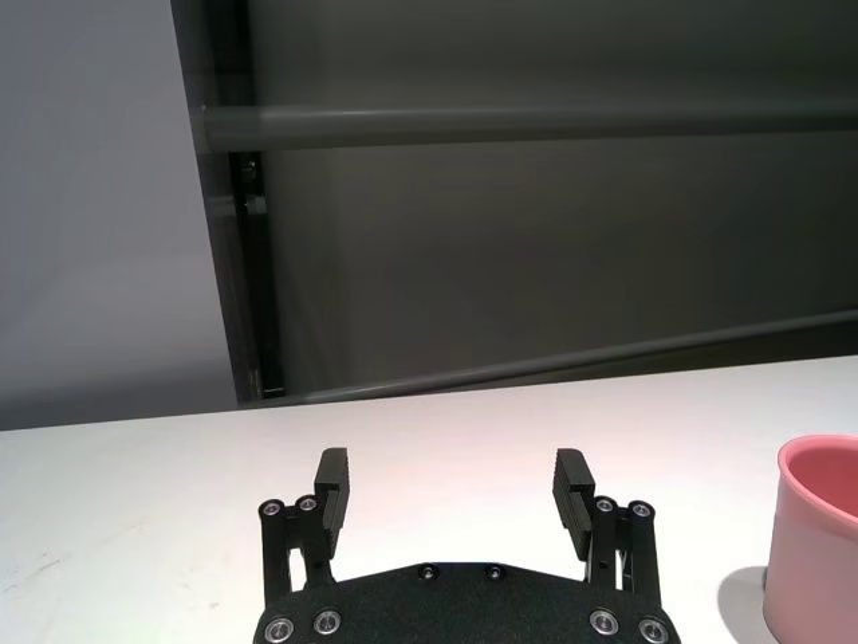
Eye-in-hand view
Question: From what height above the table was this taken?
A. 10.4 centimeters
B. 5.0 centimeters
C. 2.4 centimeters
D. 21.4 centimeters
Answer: D

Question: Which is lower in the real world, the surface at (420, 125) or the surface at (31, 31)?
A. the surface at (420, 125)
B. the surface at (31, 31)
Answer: A

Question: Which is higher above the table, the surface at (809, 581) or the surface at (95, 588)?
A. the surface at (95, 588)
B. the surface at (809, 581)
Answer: B

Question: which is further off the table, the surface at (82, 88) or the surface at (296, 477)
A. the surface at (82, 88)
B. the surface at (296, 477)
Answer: A

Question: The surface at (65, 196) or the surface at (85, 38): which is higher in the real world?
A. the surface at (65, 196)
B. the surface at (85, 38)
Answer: B

